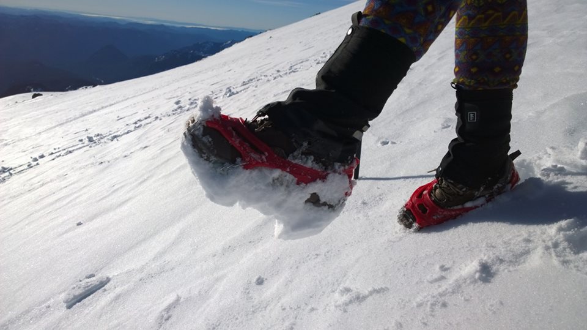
Q1. From where this photo was taken, how far away is the red rubber harness at pixel (265,152) in centimeters?
A1. 63.4 centimetres.

Q2. If I'm looking through this camera, how far away is the spot at pixel (293,177) in centimeters?
A2. 66.7 centimetres.

Q3. What's the depth of the spot at pixel (485,137) in this frame in centimeters?
A3. 79.8 centimetres.

Q4. between the spot at pixel (481,72) and the spot at pixel (225,138) which is further from camera
A4. The spot at pixel (481,72).

Q5. Give an estimate of the distance between the spot at pixel (225,138) and the red rubber harness at pixel (265,152). I need it in centimeters.
A5. 6.6 centimetres.

